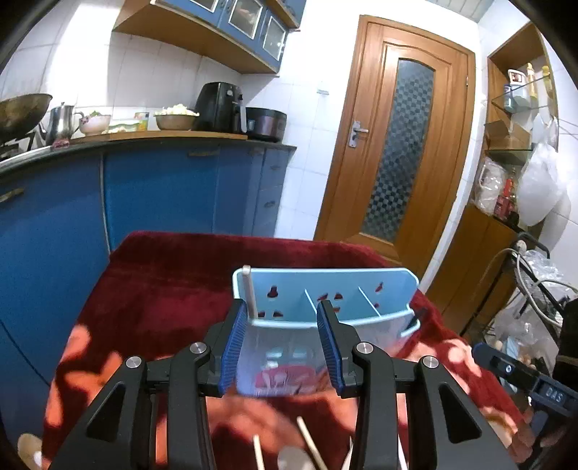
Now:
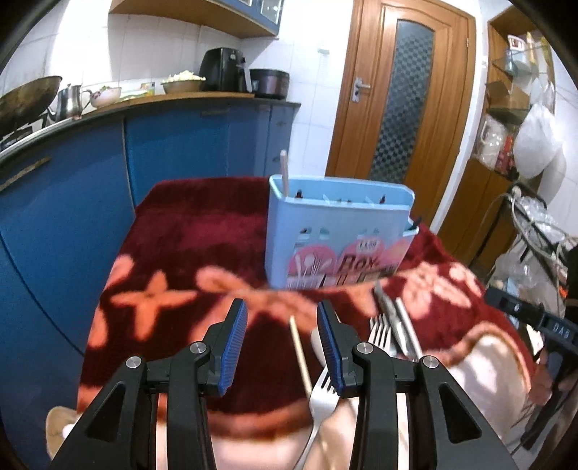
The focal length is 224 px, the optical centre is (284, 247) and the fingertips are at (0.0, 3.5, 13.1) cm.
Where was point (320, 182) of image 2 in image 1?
[301, 274]
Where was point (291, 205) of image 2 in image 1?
[259, 327]
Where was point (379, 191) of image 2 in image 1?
[376, 279]
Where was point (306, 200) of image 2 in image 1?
[276, 321]
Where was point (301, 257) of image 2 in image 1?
[269, 374]
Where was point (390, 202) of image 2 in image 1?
[388, 289]
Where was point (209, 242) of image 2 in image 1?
[172, 324]
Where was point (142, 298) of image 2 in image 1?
[96, 384]
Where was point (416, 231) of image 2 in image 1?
[416, 326]
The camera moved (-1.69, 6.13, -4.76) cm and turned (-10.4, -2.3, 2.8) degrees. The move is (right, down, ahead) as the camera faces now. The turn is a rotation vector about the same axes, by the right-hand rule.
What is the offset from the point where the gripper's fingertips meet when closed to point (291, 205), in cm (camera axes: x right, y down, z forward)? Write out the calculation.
Match in image 1: (259, 327)
Lens distortion: small
With the camera's turn undone = (259, 327) rotated by (10.4, 2.3, -2.8) degrees = (272, 284)
Shift in y = 284 - 205 = 79 px
Pixels from centre = 284 - 247 = 37 px
Depth = (focal length * move down - pixels from centre * move ahead) / shift = (224 * 6.13 - 37 * (-4.76)) / 79 = (1373.12 - (-176.12)) / 79 = 1549.24 / 79 = 19.6 cm
Right of the camera = (x - centre x) * depth / focal length = (291 - 284) * 19.6 / 224 = 0.6 cm
Down from the camera = (y - centre y) * depth / focal length = (205 - 247) * 19.6 / 224 = -3.7 cm
Offset = (right, down, depth) - fingertips = (0.6, -3.7, 19.6) - (0.0, 3.5, 13.1) = (0.6, -7.2, 6.5) cm
Would closing now pinch that exact spot? no
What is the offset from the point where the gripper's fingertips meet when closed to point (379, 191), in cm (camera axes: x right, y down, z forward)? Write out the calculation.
Match in image 1: (376, 279)
Lens distortion: too large to triangulate
Depth by eye ~ 26.7 cm
Right of the camera ~ 12.5 cm
Down from the camera ~ -7.3 cm
Offset = (right, down, depth) - fingertips = (12.5, -7.3, 26.7) - (0.0, 3.5, 13.1) = (12.5, -10.8, 13.6) cm
Would closing now pinch that exact spot? no
